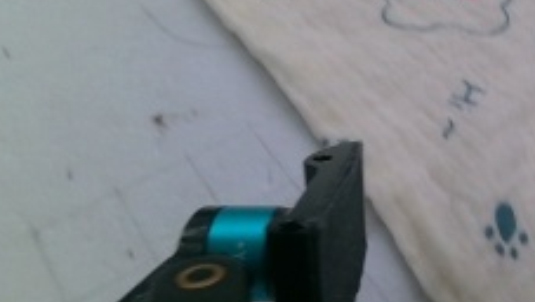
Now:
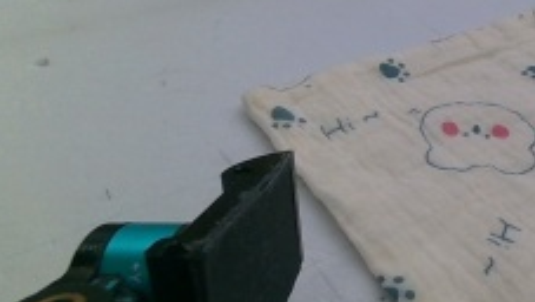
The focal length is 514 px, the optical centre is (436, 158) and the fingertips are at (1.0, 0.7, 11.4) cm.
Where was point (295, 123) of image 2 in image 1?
out of view
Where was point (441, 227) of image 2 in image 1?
[397, 89]
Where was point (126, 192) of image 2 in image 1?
[28, 51]
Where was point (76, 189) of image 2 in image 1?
out of view
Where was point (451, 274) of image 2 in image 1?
[405, 138]
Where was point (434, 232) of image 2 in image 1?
[388, 93]
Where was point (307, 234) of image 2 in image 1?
[242, 96]
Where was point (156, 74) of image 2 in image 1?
out of view
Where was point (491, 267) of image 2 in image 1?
[451, 131]
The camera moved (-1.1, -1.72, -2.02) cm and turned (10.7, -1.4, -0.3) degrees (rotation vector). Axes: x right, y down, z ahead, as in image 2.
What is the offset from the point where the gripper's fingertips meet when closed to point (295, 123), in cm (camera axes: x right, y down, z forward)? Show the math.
Match in image 1: out of view, so can't triangulate
Depth by eye ≈ 22.9 cm
Right of the camera = (x - centre x) × depth / focal length = (295 - 436) × 22.9 / 514 = -6.3 cm
Down from the camera = (y - centre y) × depth / focal length = (123 - 158) × 22.9 / 514 = -1.6 cm
From the fingertips = (right, down, depth) - fingertips = (-6.3, -1.6, 22.9) - (1.0, 0.7, 11.4) = (-7.3, -2.3, 11.5) cm
Would closing now pinch that exact spot? no
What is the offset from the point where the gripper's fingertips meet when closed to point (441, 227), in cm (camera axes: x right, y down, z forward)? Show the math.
Match in image 1: (397, 89)
Lens distortion: small
Corrected for the turn = (397, 89) rotated by (-10.7, 1.4, 0.3) degrees = (410, 185)
Shift in y = 185 - 227 = -42 px
Pixels from centre = 185 - 158 = 27 px
Depth = (focal length × move down - pixels from centre × move ahead) / shift = (514 × (-1.72) - 27 × (-2.02)) / (-42) = (-884.08 - (-54.54)) / (-42) = -829.54 / (-42) = 19.8 cm
Right of the camera = (x - centre x) × depth / focal length = (441 - 436) × 19.8 / 514 = 0.2 cm
Down from the camera = (y - centre y) × depth / focal length = (227 - 158) × 19.8 / 514 = 2.7 cm
From the fingertips = (right, down, depth) - fingertips = (0.2, 2.7, 19.8) - (1.0, 0.7, 11.4) = (-0.8, 2.0, 8.4) cm
Would closing now pinch that exact spot? no
